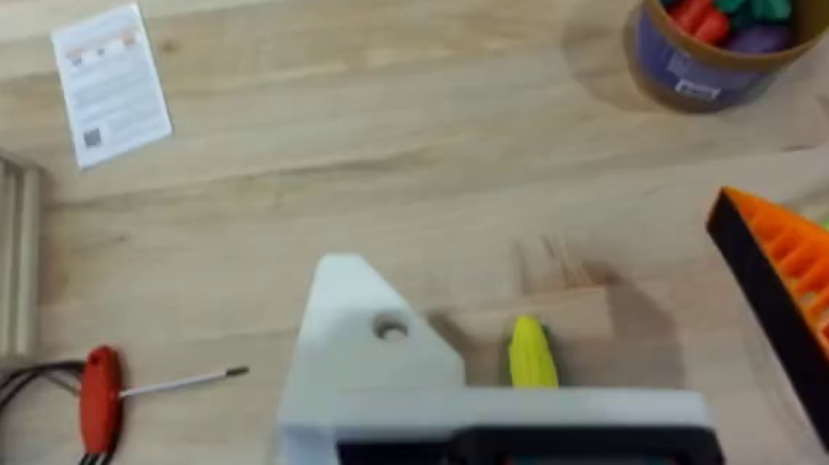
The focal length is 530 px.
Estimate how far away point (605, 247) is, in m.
0.449
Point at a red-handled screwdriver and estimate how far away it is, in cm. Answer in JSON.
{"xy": [101, 400], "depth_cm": 42.0}
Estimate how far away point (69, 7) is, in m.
0.584
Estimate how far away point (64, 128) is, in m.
0.537
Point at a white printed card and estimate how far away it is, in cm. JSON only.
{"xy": [112, 80], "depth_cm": 55.2}
